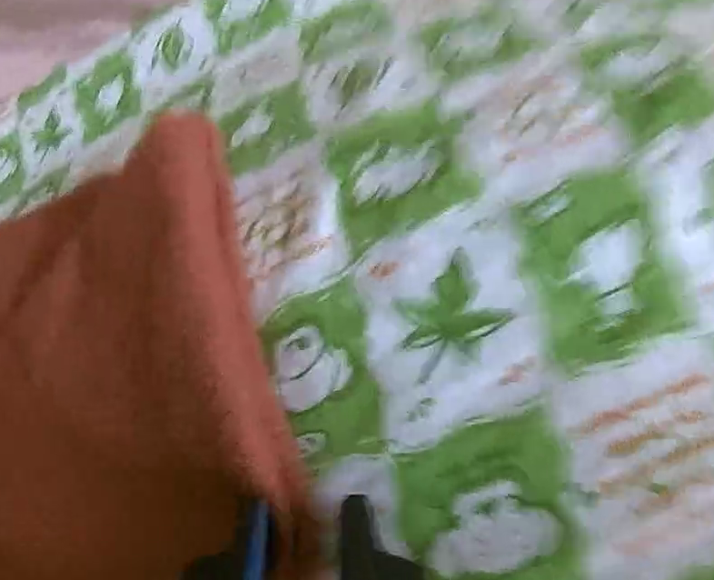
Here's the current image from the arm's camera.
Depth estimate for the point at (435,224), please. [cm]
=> 15.2 centimetres
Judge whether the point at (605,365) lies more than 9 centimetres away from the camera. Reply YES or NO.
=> YES
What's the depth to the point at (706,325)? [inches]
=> 4.7 inches
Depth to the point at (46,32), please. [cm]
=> 27.2 centimetres
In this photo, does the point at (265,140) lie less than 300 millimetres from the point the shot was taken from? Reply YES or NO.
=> YES
